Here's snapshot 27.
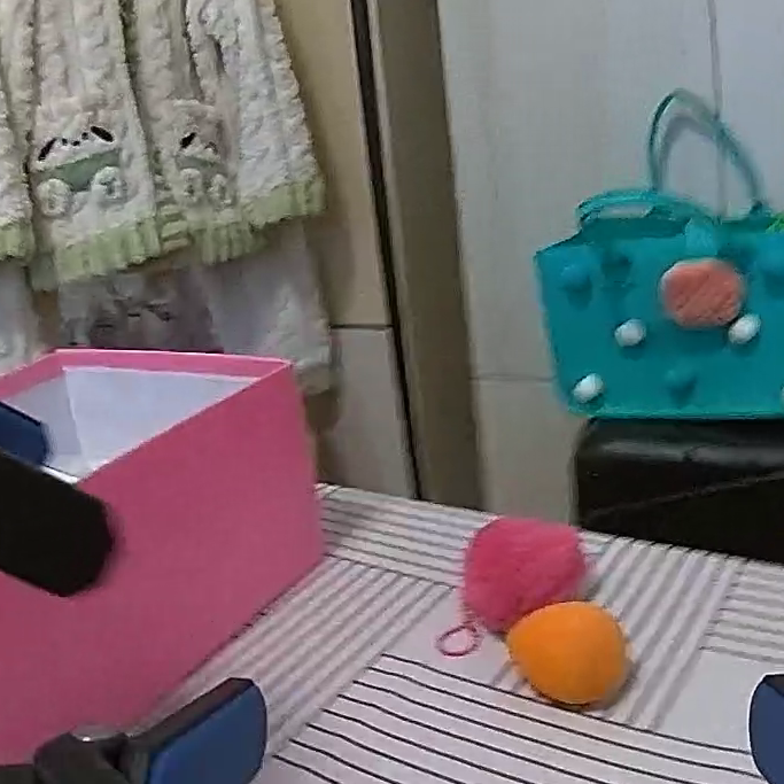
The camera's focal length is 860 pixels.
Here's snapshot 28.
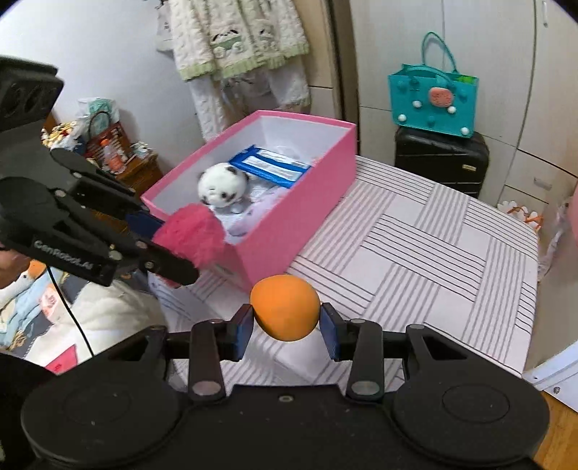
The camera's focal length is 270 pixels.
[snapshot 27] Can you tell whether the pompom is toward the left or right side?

right

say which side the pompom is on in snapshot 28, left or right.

left

